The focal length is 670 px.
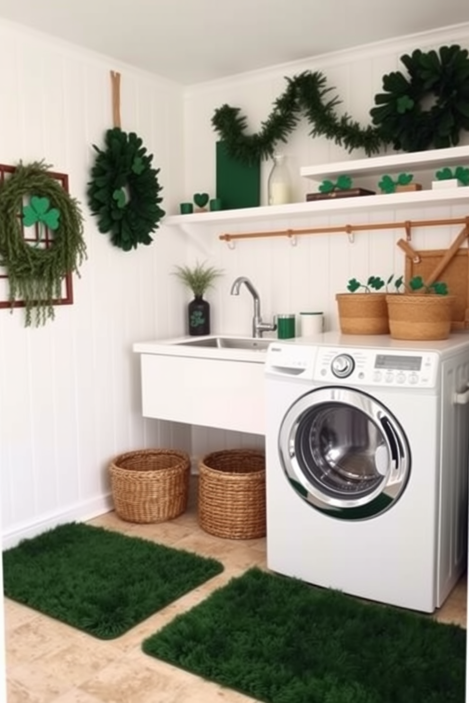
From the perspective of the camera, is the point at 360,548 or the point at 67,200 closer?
the point at 360,548

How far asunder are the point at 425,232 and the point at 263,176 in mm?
965

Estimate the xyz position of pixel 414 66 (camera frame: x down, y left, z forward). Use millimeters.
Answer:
(-1268, -802, 2994)

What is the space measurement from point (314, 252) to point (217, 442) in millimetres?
1267

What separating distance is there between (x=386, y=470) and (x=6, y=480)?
1.66 metres

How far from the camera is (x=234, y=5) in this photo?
2.71 meters

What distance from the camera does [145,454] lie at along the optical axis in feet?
11.8

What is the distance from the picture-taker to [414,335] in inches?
103

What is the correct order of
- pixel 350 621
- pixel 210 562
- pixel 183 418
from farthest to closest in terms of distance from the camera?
1. pixel 183 418
2. pixel 210 562
3. pixel 350 621

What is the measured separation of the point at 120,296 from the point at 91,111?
3.02ft

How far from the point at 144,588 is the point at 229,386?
0.99m

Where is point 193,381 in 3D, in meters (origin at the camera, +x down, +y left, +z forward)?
(0.14, 0.20, 3.27)

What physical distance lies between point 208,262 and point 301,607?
211 centimetres

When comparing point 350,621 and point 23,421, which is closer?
point 350,621

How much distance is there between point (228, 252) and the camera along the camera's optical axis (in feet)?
12.5

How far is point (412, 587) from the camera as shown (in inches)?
93.7

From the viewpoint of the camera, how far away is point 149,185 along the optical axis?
136 inches

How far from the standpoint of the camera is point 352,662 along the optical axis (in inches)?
81.4

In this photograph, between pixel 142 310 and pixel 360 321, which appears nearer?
pixel 360 321

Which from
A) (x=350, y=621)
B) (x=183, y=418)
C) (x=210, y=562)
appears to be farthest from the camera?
(x=183, y=418)

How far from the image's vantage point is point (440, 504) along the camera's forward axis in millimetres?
2352

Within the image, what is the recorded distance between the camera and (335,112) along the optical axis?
3.34 m

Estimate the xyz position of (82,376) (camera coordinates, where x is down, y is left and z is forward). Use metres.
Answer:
(0.12, 0.75, 3.33)
